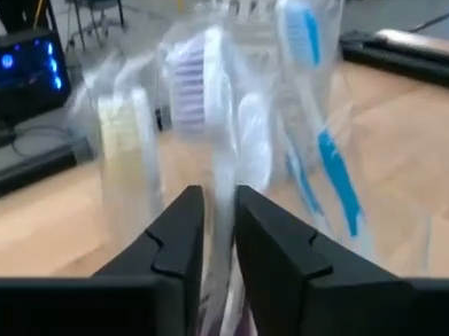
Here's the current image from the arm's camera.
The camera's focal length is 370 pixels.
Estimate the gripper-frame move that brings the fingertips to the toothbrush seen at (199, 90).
Left 0.5 cm / up 2.9 cm / forward 1.3 cm.
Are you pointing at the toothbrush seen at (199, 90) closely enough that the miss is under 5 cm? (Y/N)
Y.
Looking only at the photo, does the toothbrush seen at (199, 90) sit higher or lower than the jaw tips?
Higher.
